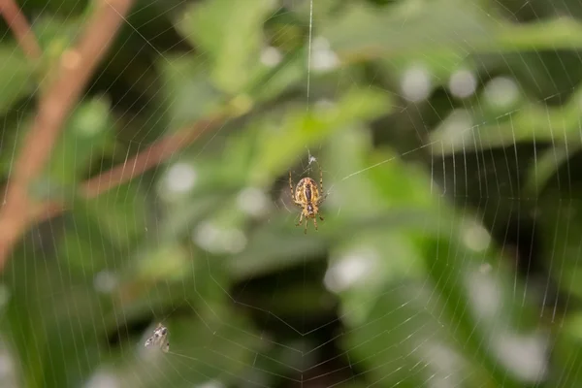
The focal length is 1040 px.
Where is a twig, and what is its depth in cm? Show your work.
Pixel: (130, 166)
Edge pixels: (31, 220), (223, 117)
Size in the image = sqrt((223 - 31)^2 + (220 - 117)^2) = 218 px
Real size ≈ 5.6 cm
Distance from the camera = focal length * real size / size in the image = 1040 * 5.6 / 218 = 26.7 cm
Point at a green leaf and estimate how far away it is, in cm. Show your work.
Pixel: (311, 129)
Edge pixels: (250, 168), (382, 92)
Size in the image = sqrt((382 - 250)^2 + (168 - 92)^2) = 152 px
Real size ≈ 3.7 cm
Distance from the camera = focal length * real size / size in the image = 1040 * 3.7 / 152 = 25.3 cm
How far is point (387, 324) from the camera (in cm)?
25.9
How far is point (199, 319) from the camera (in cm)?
27.5
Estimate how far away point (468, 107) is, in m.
0.28
